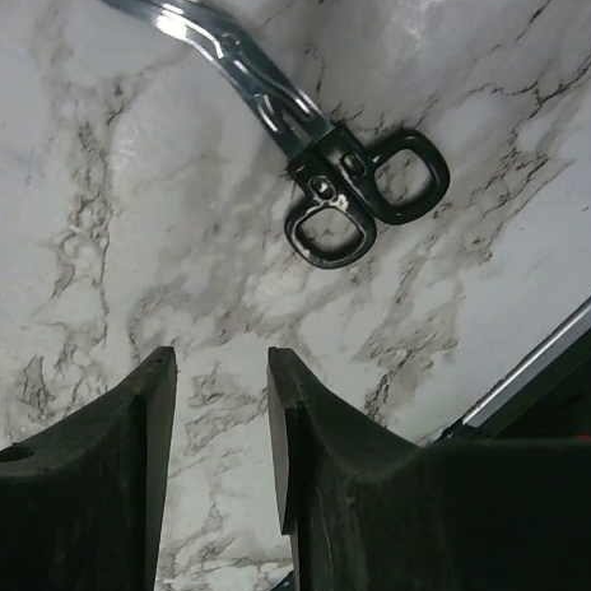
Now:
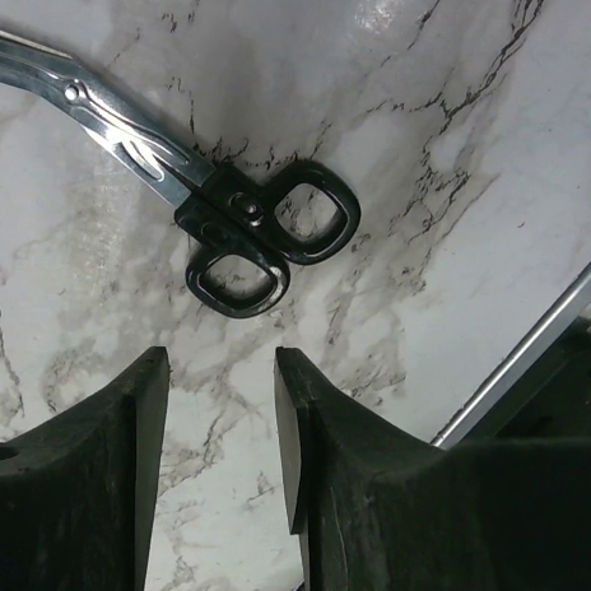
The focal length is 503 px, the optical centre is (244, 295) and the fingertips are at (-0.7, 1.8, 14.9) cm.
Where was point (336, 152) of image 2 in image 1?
[438, 125]
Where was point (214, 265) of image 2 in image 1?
[311, 217]
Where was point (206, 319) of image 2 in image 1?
[292, 268]
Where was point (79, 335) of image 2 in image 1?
[174, 272]
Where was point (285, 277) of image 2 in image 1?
[372, 234]
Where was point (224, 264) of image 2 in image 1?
[320, 217]
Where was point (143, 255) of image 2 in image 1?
[249, 202]
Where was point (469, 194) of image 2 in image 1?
[545, 175]
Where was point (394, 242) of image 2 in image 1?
[471, 213]
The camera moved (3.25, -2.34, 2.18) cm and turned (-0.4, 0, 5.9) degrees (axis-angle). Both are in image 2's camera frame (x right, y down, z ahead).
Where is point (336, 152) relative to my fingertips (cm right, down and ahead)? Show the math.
Same point in image 1: (438, 125)
Lens distortion: small
With the camera's turn undone = (438, 125) rotated by (0.4, 0, -5.9) degrees = (420, 102)
Disparity in x = 420 − 336 = 84 px
Pixels from centre = 420 − 244 = 176 px
Depth = (focal length × move right − pixels from centre × move ahead) / disparity = (503 × 3.25 − 176 × 2.18) / 84 = (1634.75 − 383.68) / 84 = 1251.07 / 84 = 14.9 cm
Right of the camera = (x − centre x) × depth / focal length = (336 − 244) × 14.9 / 503 = 2.7 cm
Down from the camera = (y − centre y) × depth / focal length = (152 − 295) × 14.9 / 503 = -4.2 cm
From the fingertips = (right, down, depth) − fingertips = (2.7, -4.2, 14.9) − (-0.7, 1.8, 14.9) = (3.4, -6.0, 0.0) cm
Is that point where the fingertips would close? no
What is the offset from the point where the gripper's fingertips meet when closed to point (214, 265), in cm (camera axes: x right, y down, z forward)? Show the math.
Same point in image 1: (311, 217)
Lens distortion: small
With the camera's turn undone = (311, 217) rotated by (0.4, 0, -5.9) degrees = (303, 207)
Disparity in x = 303 − 214 = 89 px
Pixels from centre = 303 − 244 = 59 px
Depth = (focal length × move right − pixels from centre × move ahead) / disparity = (503 × 3.25 − 59 × 2.18) / 89 = (1634.75 − 128.62) / 89 = 1506.13 / 89 = 16.9 cm
Right of the camera = (x − centre x) × depth / focal length = (214 − 244) × 16.9 / 503 = -1.0 cm
Down from the camera = (y − centre y) × depth / focal length = (265 − 295) × 16.9 / 503 = -1.0 cm
From the fingertips = (right, down, depth) − fingertips = (-1.0, -1.0, 16.9) − (-0.7, 1.8, 14.9) = (-0.3, -2.8, 2.0) cm
Is that point where the fingertips would close? no
